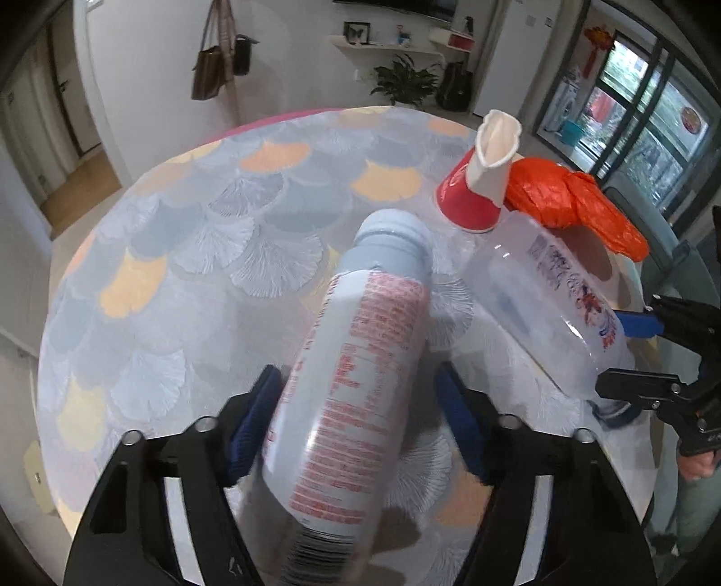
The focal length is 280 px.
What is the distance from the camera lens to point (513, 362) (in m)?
0.14

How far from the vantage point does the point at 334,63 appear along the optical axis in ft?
4.21

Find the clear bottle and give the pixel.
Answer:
[553, 306]

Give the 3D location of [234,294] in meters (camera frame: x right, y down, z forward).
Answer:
(-0.069, -0.002, 0.142)

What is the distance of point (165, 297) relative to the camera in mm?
135

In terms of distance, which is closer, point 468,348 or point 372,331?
point 372,331

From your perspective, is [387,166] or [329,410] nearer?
[329,410]

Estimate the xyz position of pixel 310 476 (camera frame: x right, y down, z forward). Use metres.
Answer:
(-0.014, 0.052, 0.068)

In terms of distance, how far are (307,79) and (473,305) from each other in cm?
181.2

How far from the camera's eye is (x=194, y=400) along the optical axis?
0.376 ft

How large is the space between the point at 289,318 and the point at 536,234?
0.14 m

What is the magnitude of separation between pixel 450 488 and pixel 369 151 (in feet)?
0.81

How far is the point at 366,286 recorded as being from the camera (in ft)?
0.32

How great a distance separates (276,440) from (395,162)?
0.22m

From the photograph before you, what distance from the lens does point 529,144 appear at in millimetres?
2113

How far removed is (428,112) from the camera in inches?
76.55

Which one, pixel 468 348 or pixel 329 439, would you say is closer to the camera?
pixel 329 439

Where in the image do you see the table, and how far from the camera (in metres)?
(180, 270), 0.144 metres

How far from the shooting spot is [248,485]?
0.10 m
